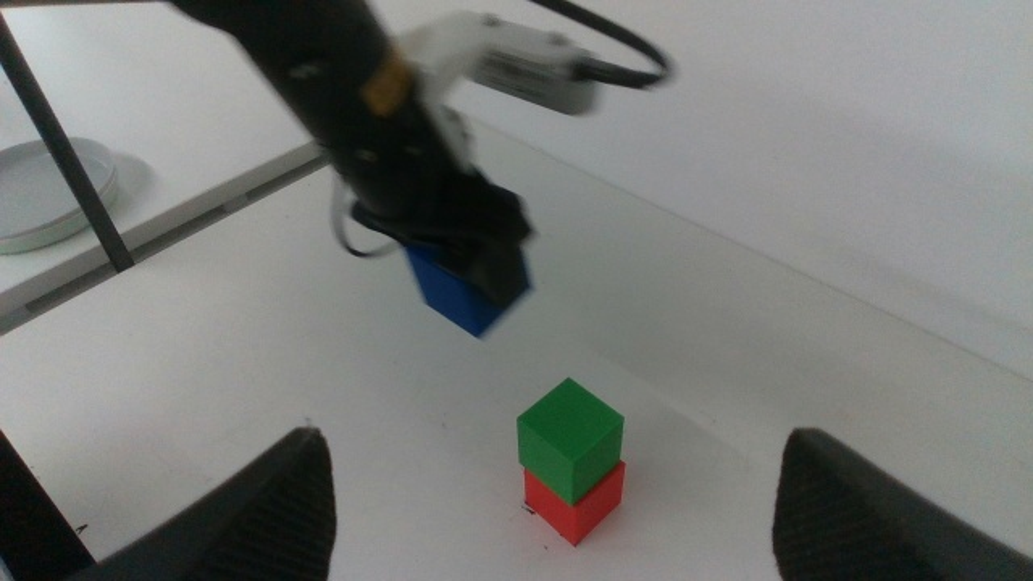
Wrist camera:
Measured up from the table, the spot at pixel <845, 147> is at 0.142 meters.
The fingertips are 0.374 meters off the table.
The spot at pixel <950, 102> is 0.205 meters above the table.
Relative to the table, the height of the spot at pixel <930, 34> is 0.249 meters.
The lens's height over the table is 0.479 meters.
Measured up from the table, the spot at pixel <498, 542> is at 0.000 meters.
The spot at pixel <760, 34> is 0.212 meters above the table.
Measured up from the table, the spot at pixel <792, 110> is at 0.157 meters.
